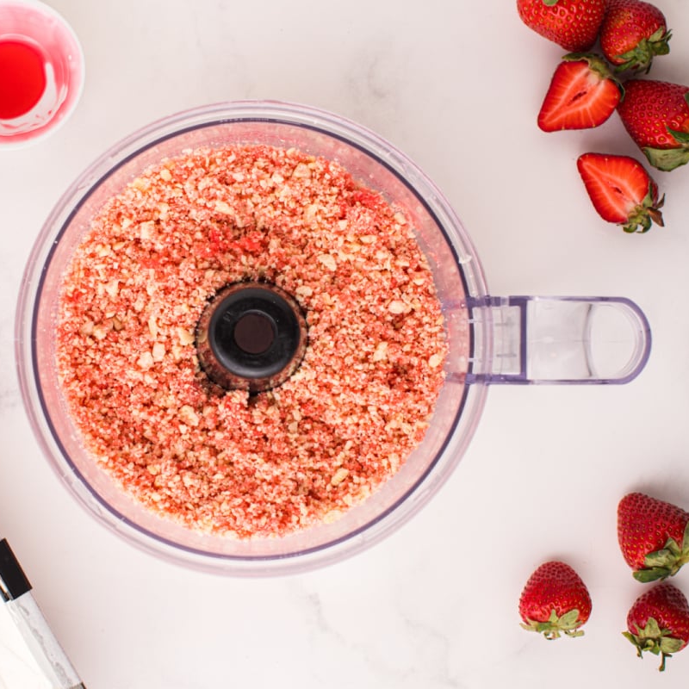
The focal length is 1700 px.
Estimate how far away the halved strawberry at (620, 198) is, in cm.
77.8
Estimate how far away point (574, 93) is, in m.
0.773
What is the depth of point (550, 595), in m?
0.791
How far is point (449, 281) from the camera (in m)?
0.761
